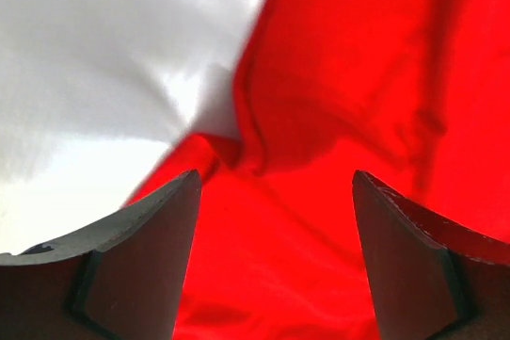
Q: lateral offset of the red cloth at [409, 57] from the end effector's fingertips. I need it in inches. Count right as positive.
2.6

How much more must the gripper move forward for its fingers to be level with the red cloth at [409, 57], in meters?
0.060

